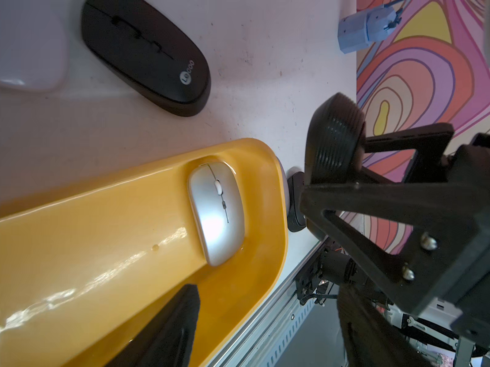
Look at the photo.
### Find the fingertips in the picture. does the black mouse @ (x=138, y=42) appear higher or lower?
higher

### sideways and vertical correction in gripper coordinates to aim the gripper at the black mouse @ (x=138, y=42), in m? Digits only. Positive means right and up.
-0.092, 0.104

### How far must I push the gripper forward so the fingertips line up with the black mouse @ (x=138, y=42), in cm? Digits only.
11.1

